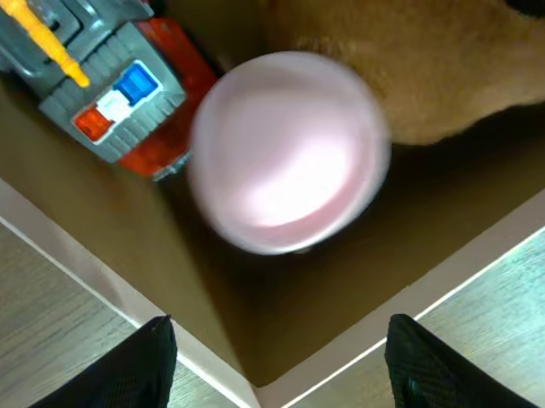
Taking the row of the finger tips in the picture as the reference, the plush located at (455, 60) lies above it.
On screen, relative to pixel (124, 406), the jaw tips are higher.
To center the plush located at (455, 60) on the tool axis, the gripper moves 5.4 cm right and 6.2 cm up.
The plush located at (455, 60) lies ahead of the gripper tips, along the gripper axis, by 5.2 cm.
